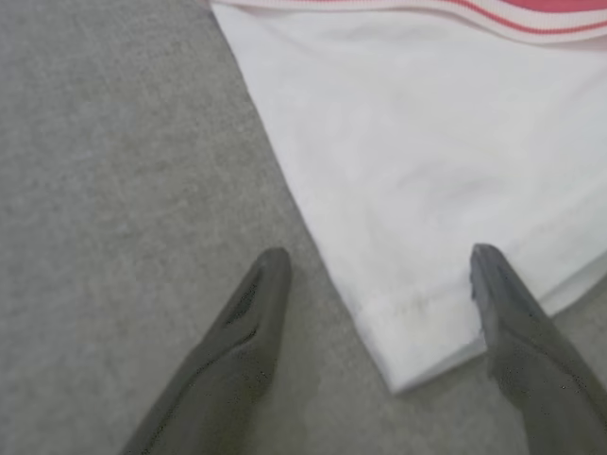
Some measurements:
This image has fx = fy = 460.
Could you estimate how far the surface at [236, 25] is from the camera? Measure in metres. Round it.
0.13 metres.
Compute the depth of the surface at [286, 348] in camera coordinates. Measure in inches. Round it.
4 inches.
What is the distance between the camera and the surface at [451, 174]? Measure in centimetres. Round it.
11 centimetres.
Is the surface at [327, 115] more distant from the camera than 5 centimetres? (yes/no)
Yes.
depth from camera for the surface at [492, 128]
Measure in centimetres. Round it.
12 centimetres.
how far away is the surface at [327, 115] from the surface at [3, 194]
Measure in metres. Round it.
0.07 metres.
